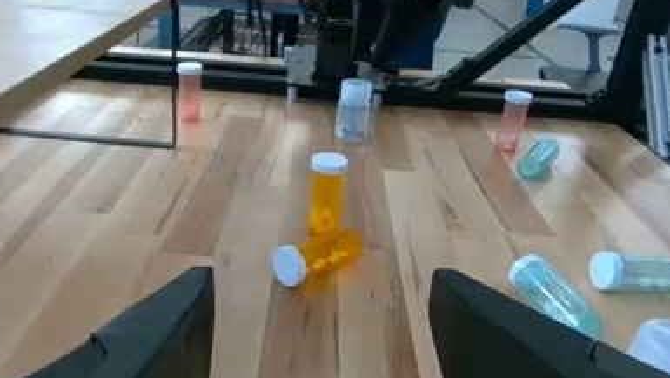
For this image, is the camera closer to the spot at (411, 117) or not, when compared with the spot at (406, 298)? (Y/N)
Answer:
N
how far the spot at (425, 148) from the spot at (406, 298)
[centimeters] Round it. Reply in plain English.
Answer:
The actual distance between the spot at (425, 148) and the spot at (406, 298) is close to 28 cm.
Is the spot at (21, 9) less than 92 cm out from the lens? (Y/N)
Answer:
Y
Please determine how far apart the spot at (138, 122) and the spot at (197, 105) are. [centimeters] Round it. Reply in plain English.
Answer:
The straight-line distance between the spot at (138, 122) and the spot at (197, 105) is 7 cm.
